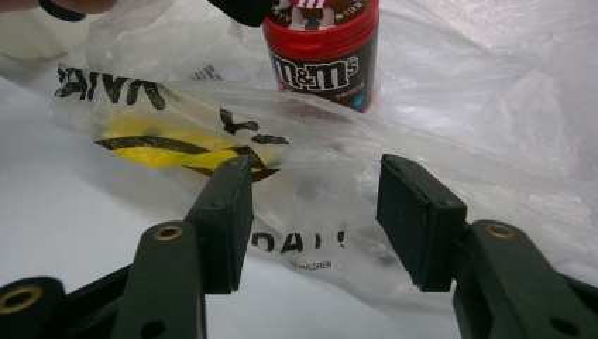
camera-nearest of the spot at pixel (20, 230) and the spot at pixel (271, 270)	spot at pixel (271, 270)
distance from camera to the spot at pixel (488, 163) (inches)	6.6
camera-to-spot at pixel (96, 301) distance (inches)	2.6
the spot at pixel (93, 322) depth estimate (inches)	2.4
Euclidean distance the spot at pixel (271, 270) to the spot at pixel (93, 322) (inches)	4.2
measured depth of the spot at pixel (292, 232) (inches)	6.3
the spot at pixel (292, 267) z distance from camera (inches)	6.3
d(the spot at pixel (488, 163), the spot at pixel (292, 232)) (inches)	4.5
